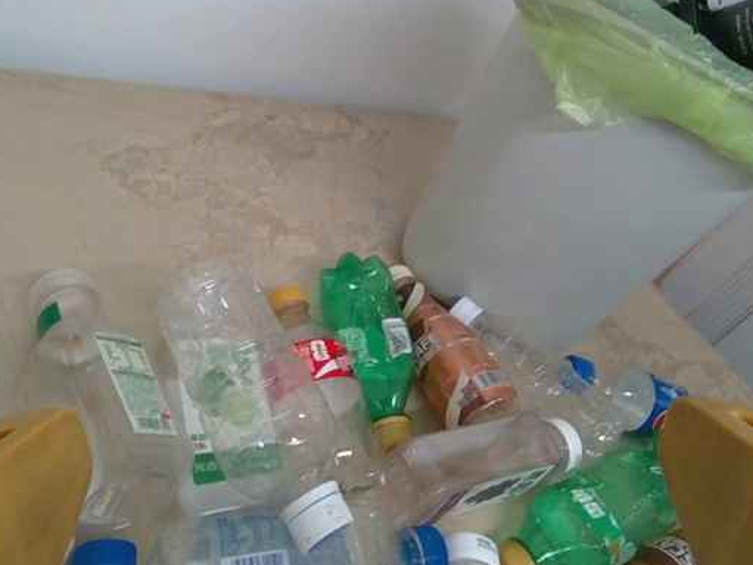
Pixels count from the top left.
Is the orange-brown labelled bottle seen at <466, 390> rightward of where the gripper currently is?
Yes.
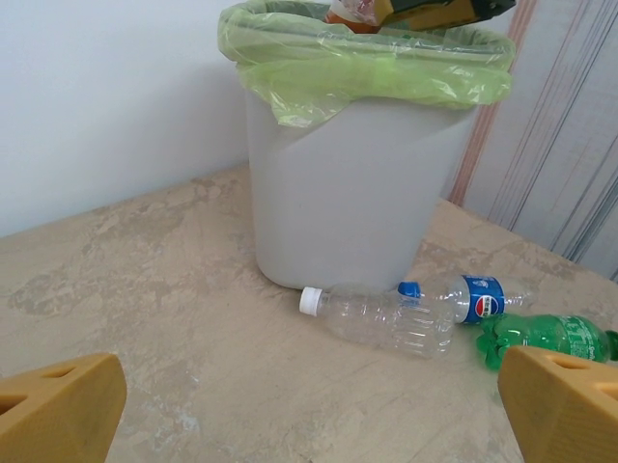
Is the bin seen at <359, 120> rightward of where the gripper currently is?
Yes.
